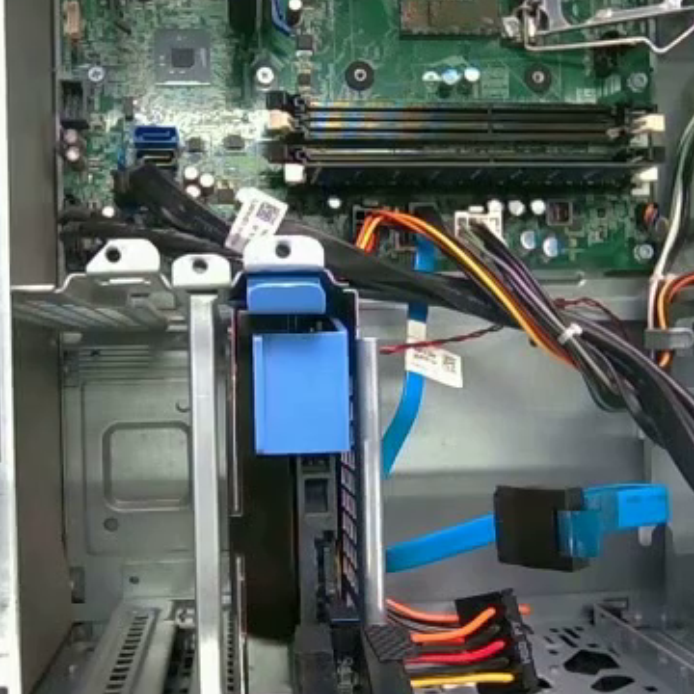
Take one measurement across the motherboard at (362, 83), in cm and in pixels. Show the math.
Physical size ≈ 24.5 cm
Endpoints: (60, 83), (652, 83)
Size in the image = 652 − 60 = 592 px
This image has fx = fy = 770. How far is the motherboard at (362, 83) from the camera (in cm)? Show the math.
Depth = focal length × physical size ÷ size in the image = 770 × 24.5 ÷ 592 = 31.9 cm
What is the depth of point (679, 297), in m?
0.300
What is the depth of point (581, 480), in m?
0.338
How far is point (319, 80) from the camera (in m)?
0.311
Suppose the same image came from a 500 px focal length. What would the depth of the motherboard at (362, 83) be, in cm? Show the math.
Depth = focal length × physical size ÷ size in the image = 500 × 24.5 ÷ 592 = 20.7 cm
